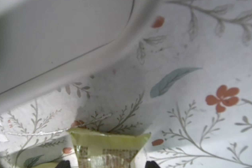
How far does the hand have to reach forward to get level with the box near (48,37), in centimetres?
1.4
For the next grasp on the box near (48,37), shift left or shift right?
left
